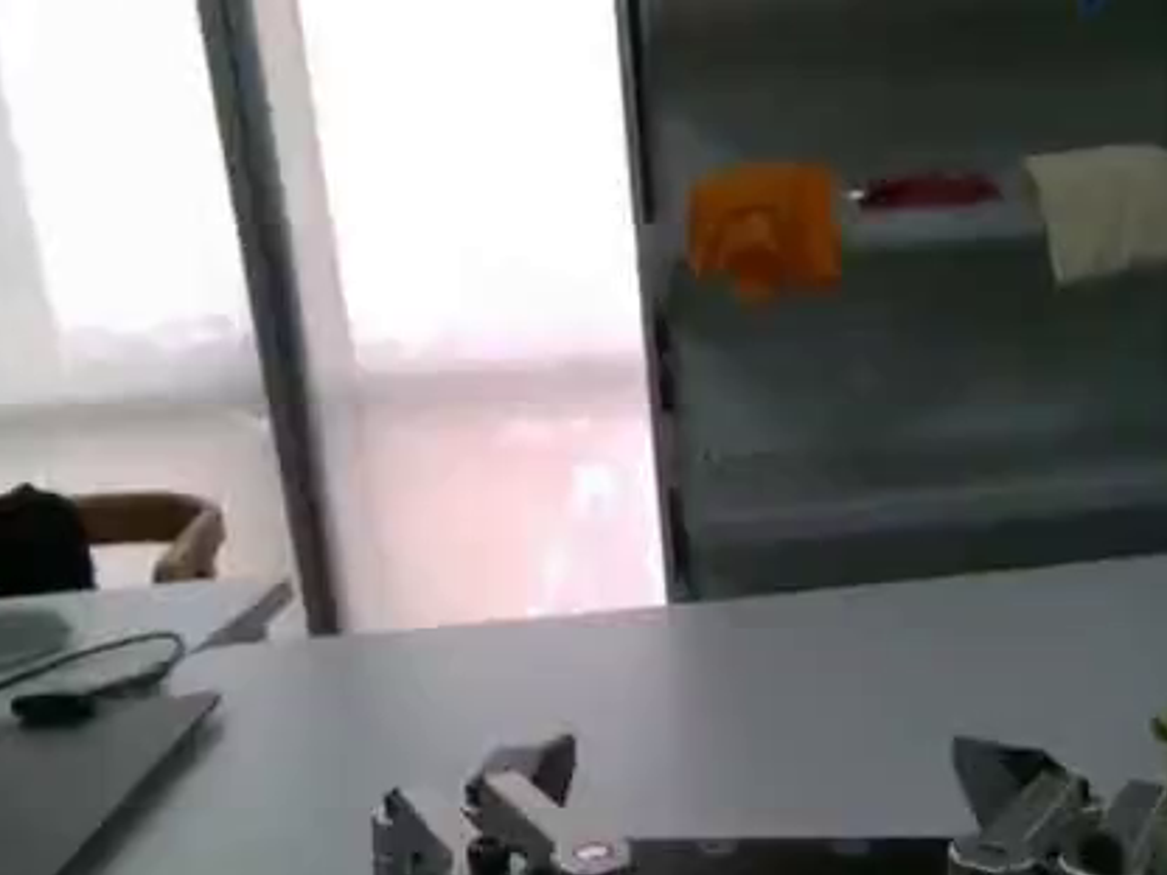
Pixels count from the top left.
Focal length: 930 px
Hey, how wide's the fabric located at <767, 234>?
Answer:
7.2 inches
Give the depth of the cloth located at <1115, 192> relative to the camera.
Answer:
45.0 inches
